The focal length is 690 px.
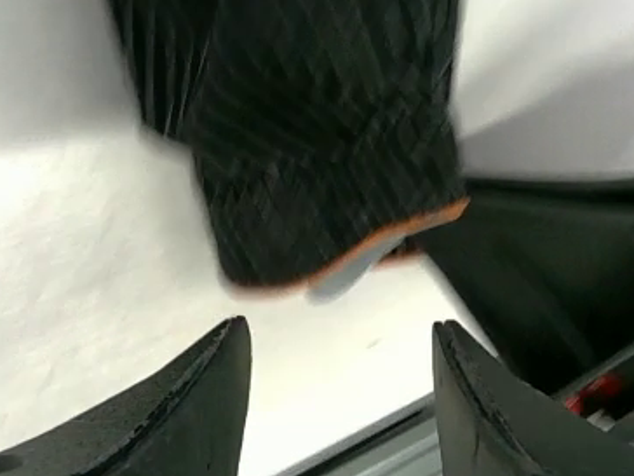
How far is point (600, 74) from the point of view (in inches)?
10.20

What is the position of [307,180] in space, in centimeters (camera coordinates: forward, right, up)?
(19.5, -0.2, 1.6)

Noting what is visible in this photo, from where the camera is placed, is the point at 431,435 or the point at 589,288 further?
the point at 431,435

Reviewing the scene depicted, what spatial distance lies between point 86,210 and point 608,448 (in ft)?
0.523

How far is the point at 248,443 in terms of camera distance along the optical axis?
293 mm

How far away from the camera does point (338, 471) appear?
345 millimetres

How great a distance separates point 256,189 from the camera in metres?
0.195

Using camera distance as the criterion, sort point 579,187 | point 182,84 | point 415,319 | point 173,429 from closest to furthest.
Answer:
1. point 173,429
2. point 182,84
3. point 579,187
4. point 415,319

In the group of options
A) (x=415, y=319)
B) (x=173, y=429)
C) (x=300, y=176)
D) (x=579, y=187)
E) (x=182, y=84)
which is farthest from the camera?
(x=415, y=319)

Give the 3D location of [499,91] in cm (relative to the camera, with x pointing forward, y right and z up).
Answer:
(24.2, 6.5, 5.2)

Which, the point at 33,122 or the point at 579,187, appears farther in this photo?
the point at 579,187

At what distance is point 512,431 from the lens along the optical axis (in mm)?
84

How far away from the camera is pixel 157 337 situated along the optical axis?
237 mm

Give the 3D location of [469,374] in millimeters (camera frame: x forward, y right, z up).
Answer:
(107, 24, -22)

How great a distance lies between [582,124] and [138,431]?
237mm

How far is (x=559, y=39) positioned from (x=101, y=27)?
0.512ft

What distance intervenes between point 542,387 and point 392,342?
0.097 metres

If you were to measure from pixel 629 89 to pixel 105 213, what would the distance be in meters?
0.208

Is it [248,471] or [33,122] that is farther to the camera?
[248,471]

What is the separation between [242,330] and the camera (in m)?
0.139

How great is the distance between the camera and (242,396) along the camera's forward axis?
0.140 metres

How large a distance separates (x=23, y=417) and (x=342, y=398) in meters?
0.132

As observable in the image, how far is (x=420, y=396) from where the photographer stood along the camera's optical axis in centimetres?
33.6
